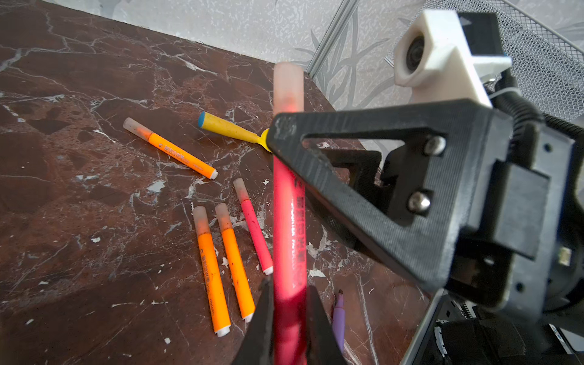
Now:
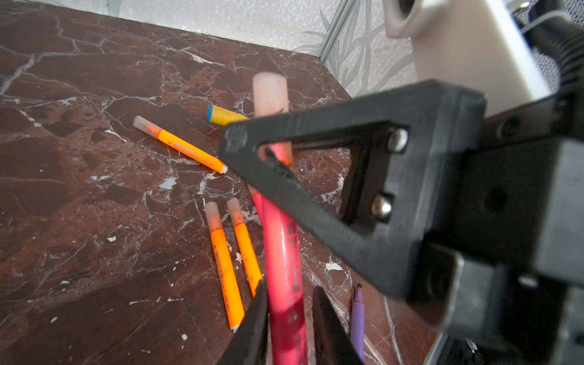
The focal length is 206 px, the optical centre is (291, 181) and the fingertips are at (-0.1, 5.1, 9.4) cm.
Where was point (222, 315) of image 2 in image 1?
[206, 319]
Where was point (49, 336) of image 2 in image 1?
[23, 339]
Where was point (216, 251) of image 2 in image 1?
[202, 255]
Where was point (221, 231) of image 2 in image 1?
[209, 235]
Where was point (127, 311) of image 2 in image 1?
[108, 314]
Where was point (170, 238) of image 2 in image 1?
[156, 241]
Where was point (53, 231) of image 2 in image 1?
[33, 230]
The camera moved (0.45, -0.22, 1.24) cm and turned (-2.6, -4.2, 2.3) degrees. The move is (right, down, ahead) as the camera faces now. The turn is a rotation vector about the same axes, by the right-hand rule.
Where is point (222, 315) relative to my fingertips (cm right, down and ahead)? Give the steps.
Same point in image 1: (206, 319)
Lens distortion: small
Corrected for the turn = (206, 319) rotated by (2.6, 4.2, -2.3) degrees = (230, 305)
Shift in y = 305 − 315 = -10 px
Pixels from centre = 305 − 181 = 124 px
Depth = (focal length × move down − pixels from centre × move ahead) / shift = (206 × (-0.22) − 124 × 1.24) / (-10) = (-45.32 − 153.76) / (-10) = -199.08 / (-10) = 19.9 cm
Right of the camera ≈ -6.7 cm
Down from the camera ≈ 12.2 cm
Offset = (right, down, depth) − fingertips = (-6.7, 12.2, 19.9) − (-0.1, 5.1, 9.4) = (-6.6, 7.1, 10.5) cm
Between the fingers? no
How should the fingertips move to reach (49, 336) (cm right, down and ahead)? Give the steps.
Same point in image 1: (23, 339)
Lens distortion: small
Corrected for the turn = (23, 339) rotated by (2.6, 4.2, -2.3) degrees = (73, 322)
Shift in x = 73 − 49 = 24 px
Pixels from centre = 73 − 291 = -218 px
Depth = (focal length × move right − pixels from centre × move ahead) / shift = (206 × 0.45 − (-218) × 1.24) / 24 = (92.7 − (-270.32)) / 24 = 363.02 / 24 = 15.1 cm
Right of the camera ≈ -17.8 cm
Down from the camera ≈ 10.7 cm
Offset = (right, down, depth) − fingertips = (-17.8, 10.7, 15.1) − (-0.1, 5.1, 9.4) = (-17.7, 5.6, 5.7) cm
Between the fingers? no
